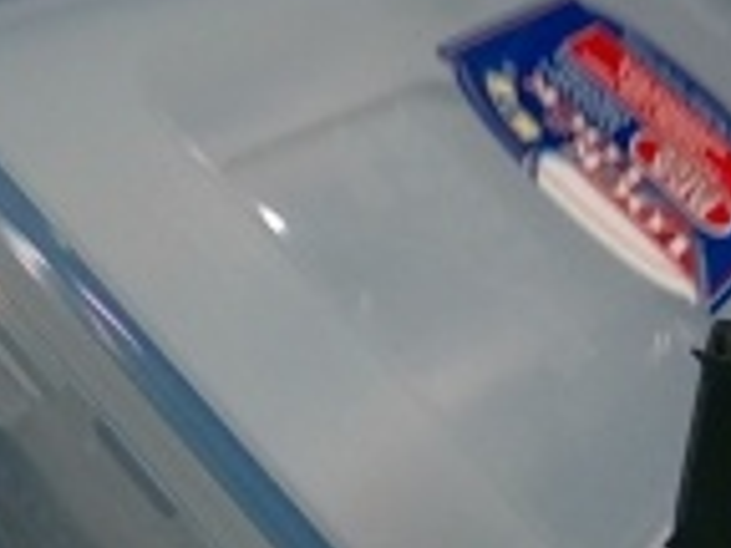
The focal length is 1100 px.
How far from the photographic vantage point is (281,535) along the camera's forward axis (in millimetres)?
108

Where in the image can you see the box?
(413, 357)

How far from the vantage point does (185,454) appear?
11.2 cm

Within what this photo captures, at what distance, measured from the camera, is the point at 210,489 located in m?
0.111

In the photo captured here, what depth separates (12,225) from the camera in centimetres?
11.6
